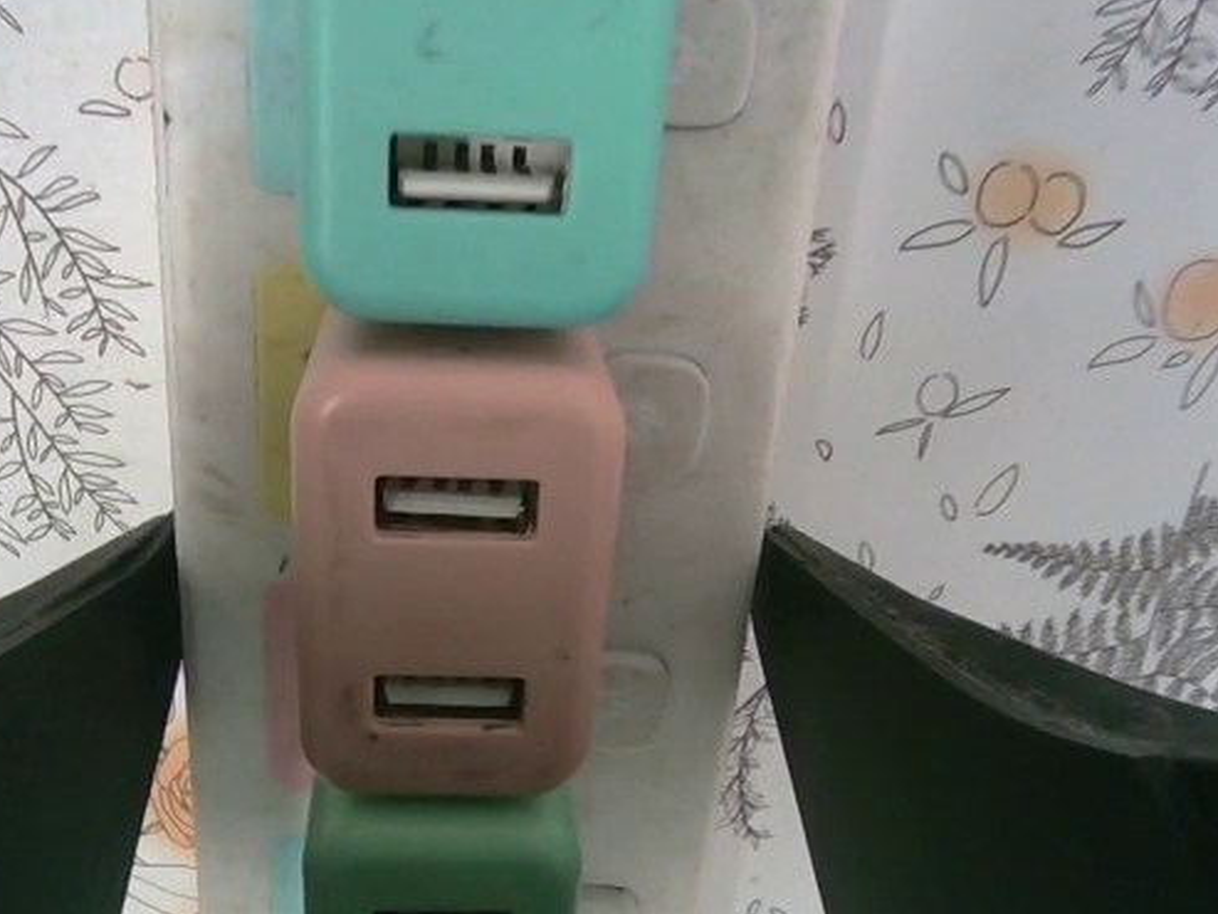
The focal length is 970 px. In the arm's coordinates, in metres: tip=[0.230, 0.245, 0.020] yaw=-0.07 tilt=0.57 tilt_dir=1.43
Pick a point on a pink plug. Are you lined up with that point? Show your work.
Pink plug: at (458, 584)
Where the gripper would land: (470, 543)
Gap right in the picture ≈ -0.003 m
Gap up in the picture ≈ 0.028 m, ignoring height (the point only appears below the landing spot because of the viewpoint)
Picture right, in the arm's axes = (cos(yaw), sin(yaw)) = (cos(-0.07), sin(-0.07)) = (0.998, -0.070)
Picture up, in the arm's axes = (-sin(yaw), cos(yaw)) = (0.070, 0.998)
Move = gap right × picture right + gap up × picture up = -0.003 × (0.998, -0.070) + 0.028 × (0.070, 0.998) = (-0.001, 0.028) m
Goal = tip + move = (0.230, 0.245) + (-0.001, 0.028) = (0.229, 0.273) m
Length of the move = √((-0.001)² + 0.028²) = 0.028 m
Lined up (within 0.02 m)? 0.028 ≥ 0.02, so no
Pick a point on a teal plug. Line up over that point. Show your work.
Teal plug: at (473, 53)
Where the gripper would land: (470, 543)
Gap right in the picture ≈ -0.002 m
Gap up in the picture ≈ 0.067 m
Picture right, in the arm's axes = (cos(yaw), sin(yaw)) = (cos(-0.07), sin(-0.07)) = (0.998, -0.070)
Picture up, in the arm's axes = (-sin(yaw), cos(yaw)) = (0.070, 0.998)
Move = gap right × picture right + gap up × picture up = -0.002 × (0.998, -0.070) + 0.067 × (0.070, 0.998) = (0.003, 0.067) m
Goal = tip + move = (0.230, 0.245) + (0.003, 0.067) = (0.233, 0.312) m
Length of the move = √(0.003² + 0.067²) = 0.067 m
Already lined up (within 0.02 m)? 0.067 ≥ 0.02, so no
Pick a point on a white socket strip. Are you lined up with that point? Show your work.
White socket strip: at (786, 275)
Where the gripper would land: (470, 543)
Gap right in the picture ≈ 0.037 m
Gap up in the picture ≈ 0.045 m
Picture right, in the arm's axes = (cos(yaw), sin(yaw)) = (cos(-0.07), sin(-0.07)) = (0.998, -0.070)
Picture up, in the arm's axes = (-sin(yaw), cos(yaw)) = (0.070, 0.998)
Move = gap right × picture right + gap up × picture up = 0.037 × (0.998, -0.070) + 0.045 × (0.070, 0.998) = (0.040, 0.042) m
Goal = tip + move = (0.230, 0.245) + (0.040, 0.042) = (0.270, 0.287) m
Length of the move = √(0.040² + 0.042²) = 0.058 m
Lined up (within 0.02 m)? 0.058 ≥ 0.02, so no
